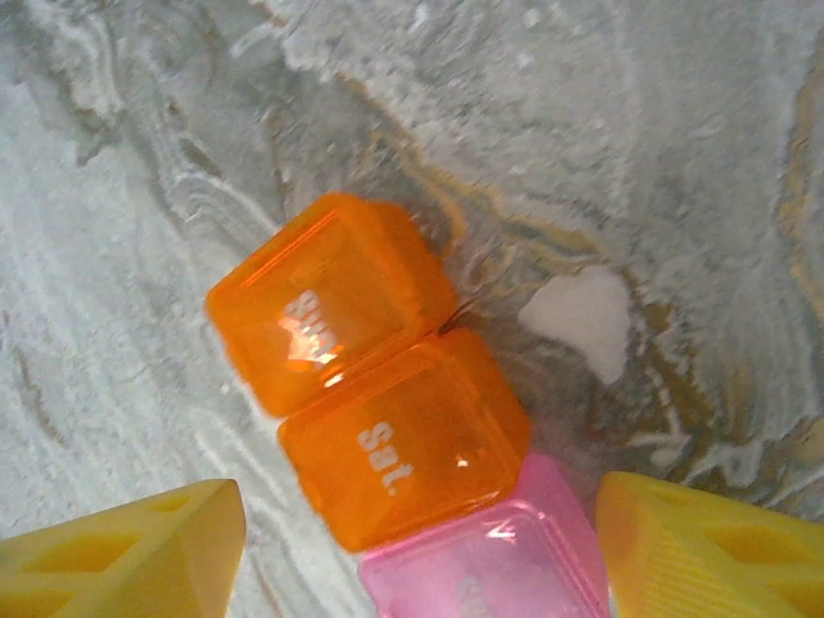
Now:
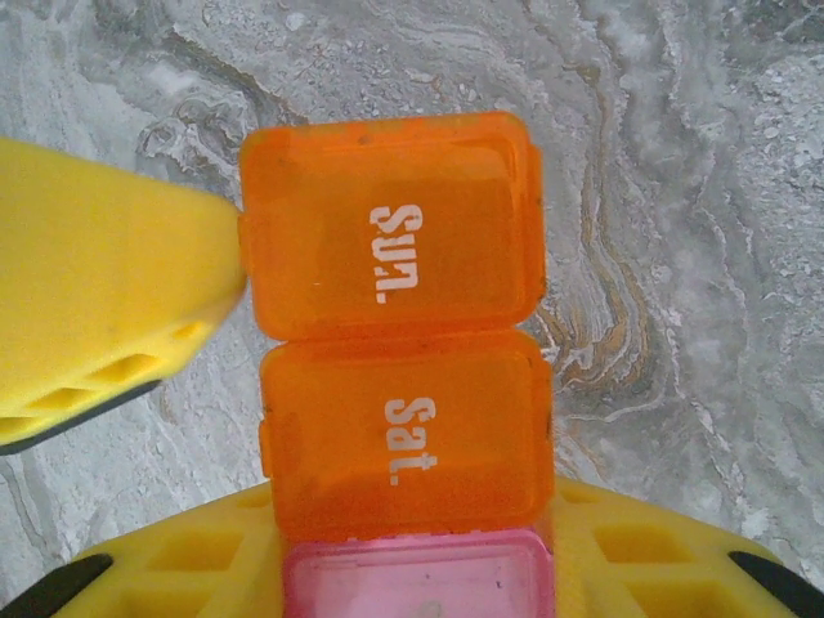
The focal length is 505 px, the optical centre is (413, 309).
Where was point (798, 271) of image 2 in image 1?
out of view
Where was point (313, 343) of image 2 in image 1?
moved
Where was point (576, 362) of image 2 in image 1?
[719, 469]
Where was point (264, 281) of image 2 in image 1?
moved
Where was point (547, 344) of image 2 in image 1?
[664, 427]
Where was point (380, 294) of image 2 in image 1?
moved
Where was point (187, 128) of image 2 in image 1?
out of view
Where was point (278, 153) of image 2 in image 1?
moved
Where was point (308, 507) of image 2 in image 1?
moved
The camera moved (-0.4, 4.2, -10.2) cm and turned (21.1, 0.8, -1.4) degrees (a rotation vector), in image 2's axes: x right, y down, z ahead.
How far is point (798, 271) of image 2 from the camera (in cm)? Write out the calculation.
Match in image 1: out of view, so can't triangulate
Depth ~ 15.6 cm
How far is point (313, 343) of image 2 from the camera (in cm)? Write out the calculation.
Match in image 1: it moved, so can't triangulate
Depth ~ 6.9 cm
